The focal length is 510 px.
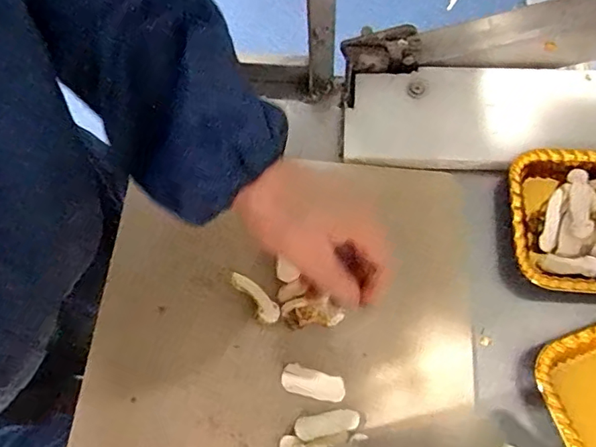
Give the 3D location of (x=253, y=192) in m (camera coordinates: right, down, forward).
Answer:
(-0.026, -0.019, 0.302)

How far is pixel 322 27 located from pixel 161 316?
0.27 m

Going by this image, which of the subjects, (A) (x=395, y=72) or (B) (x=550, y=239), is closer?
(B) (x=550, y=239)

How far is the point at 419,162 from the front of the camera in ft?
1.48

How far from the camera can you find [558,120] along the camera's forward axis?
459 millimetres

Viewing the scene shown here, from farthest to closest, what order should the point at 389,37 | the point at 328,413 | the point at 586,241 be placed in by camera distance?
the point at 389,37 > the point at 586,241 > the point at 328,413

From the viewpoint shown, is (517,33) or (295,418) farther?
(517,33)

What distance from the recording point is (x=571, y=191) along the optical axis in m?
0.42

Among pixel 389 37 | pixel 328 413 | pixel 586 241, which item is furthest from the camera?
pixel 389 37

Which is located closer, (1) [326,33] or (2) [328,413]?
(2) [328,413]

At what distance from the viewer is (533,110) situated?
0.46 m

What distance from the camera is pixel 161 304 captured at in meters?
0.40

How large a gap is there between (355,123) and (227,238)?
163mm

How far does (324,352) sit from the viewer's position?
390 mm

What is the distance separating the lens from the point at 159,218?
404 mm

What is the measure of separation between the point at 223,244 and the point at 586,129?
346 mm

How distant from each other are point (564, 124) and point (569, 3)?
10.4cm

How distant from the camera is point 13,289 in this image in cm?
23.5

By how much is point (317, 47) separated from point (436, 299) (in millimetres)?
242

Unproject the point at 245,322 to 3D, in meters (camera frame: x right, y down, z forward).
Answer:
(-0.040, 0.076, 0.395)

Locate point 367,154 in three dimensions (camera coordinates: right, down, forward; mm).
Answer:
(63, -63, 459)

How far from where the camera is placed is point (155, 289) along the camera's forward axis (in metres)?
0.40

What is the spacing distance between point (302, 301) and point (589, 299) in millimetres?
249
